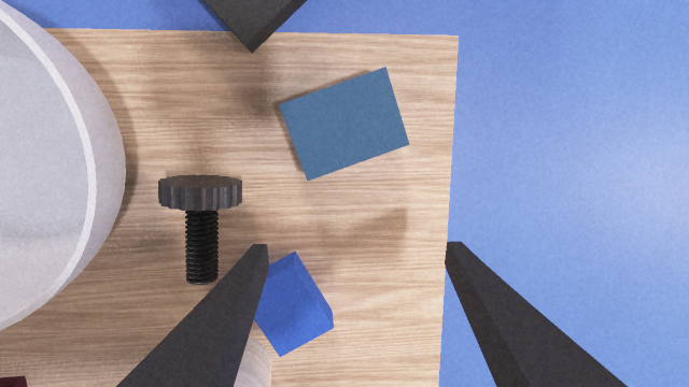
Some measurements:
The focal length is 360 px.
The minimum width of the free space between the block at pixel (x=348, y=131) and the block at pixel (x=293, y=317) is 45 mm.
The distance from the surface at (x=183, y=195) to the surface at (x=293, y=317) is 87 mm.
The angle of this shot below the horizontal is 78 deg.
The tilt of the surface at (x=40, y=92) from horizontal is 0 deg.
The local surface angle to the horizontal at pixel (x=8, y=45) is 51 deg.
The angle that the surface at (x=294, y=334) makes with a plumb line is 90 deg.
